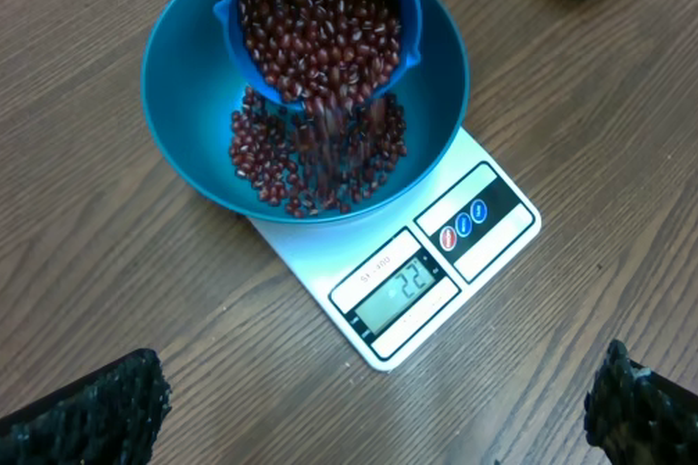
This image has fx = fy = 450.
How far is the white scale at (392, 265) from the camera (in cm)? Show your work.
Actual span ~ 15.1 cm
Edges: (316, 299), (489, 155)
Span in the image = sqrt((489 - 316)**2 + (299 - 155)**2) = 225 px
Distance from the camera = focal length * actual span / span in the image = 450 * 15.1 / 225 = 30.2 cm
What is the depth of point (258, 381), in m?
0.281
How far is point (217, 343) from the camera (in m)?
0.286
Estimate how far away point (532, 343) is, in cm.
29.8
